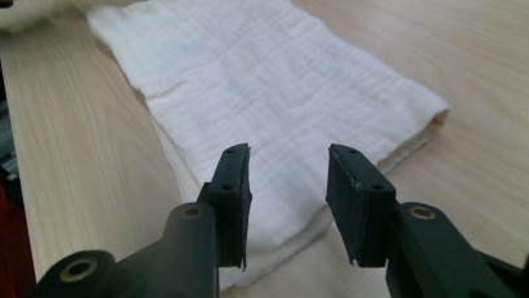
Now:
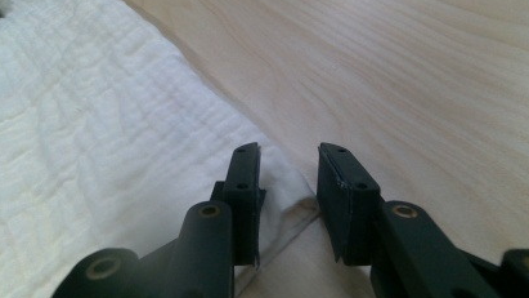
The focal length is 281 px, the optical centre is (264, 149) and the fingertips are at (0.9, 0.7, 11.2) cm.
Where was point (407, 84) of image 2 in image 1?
[489, 45]
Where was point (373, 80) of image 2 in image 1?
[462, 44]
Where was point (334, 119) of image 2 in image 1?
[435, 68]
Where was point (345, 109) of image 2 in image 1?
[443, 61]
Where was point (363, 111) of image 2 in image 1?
[457, 62]
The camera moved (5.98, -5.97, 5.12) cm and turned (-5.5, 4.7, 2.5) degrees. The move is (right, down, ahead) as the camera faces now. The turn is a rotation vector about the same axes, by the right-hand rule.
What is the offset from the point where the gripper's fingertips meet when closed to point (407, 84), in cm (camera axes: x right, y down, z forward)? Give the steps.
Match in image 1: (489, 45)
Lens distortion: small
With the camera's turn undone = (489, 45) rotated by (5.5, -4.7, -2.5) degrees = (457, 11)
Disparity in y = 11 − 84 = -73 px
Pixels from centre = 11 − 149 = -138 px
Depth = (focal length × move down − pixels from centre × move ahead) ÷ disparity = (281 × (-5.97) − (-138) × 5.12) ÷ (-73) = (-1677.57 − (-706.56)) ÷ (-73) = -971.01 ÷ (-73) = 13.3 cm
Right of the camera = (x − centre x) × depth ÷ focal length = (407 − 264) × 13.3 ÷ 281 = 6.8 cm
Down from the camera = (y − centre y) × depth ÷ focal length = (84 − 149) × 13.3 ÷ 281 = -3.1 cm
Offset = (right, down, depth) − fingertips = (6.8, -3.1, 13.3) − (0.9, 0.7, 11.2) = (5.9, -3.8, 2.1) cm
Is that point where the fingertips would close? no
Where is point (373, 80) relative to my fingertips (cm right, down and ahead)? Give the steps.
Match in image 1: (462, 44)
Lens distortion: small
With the camera's turn undone = (462, 44) rotated by (5.5, -4.7, -2.5) degrees = (431, 10)
Disparity in y = 10 − 80 = -70 px
Pixels from centre = 10 − 149 = -139 px
Depth = (focal length × move down − pixels from centre × move ahead) ÷ disparity = (281 × (-5.97) − (-139) × 5.12) ÷ (-70) = (-1677.57 − (-711.68)) ÷ (-70) = -965.89 ÷ (-70) = 13.8 cm
Right of the camera = (x − centre x) × depth ÷ focal length = (373 − 264) × 13.8 ÷ 281 = 5.4 cm
Down from the camera = (y − centre y) × depth ÷ focal length = (80 − 149) × 13.8 ÷ 281 = -3.4 cm
Offset = (right, down, depth) − fingertips = (5.4, -3.4, 13.8) − (0.9, 0.7, 11.2) = (4.5, -4.1, 2.6) cm
Is that point where the fingertips would close? no
